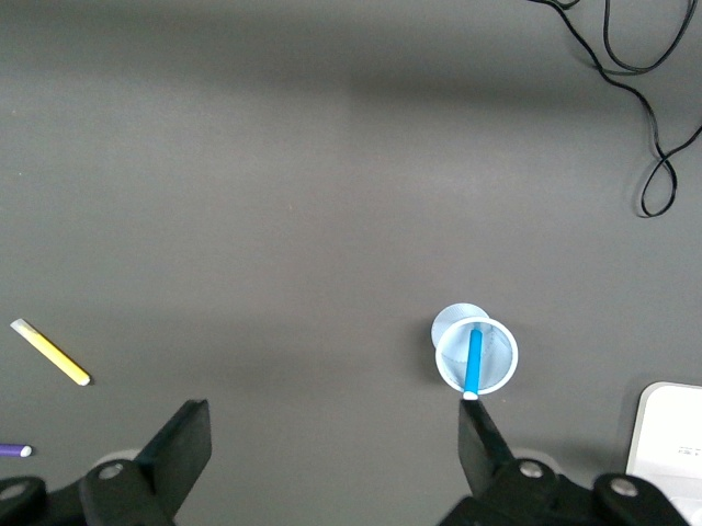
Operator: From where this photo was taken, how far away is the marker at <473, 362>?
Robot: Estimated at 48.9 centimeters.
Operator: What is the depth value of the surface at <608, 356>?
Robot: About 56.3 centimeters.
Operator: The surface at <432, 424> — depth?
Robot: About 58.9 centimeters from the camera.
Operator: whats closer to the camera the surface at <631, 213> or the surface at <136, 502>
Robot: The nearer one is the surface at <136, 502>.
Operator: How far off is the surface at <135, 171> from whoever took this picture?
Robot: It's about 56.9 centimeters away.
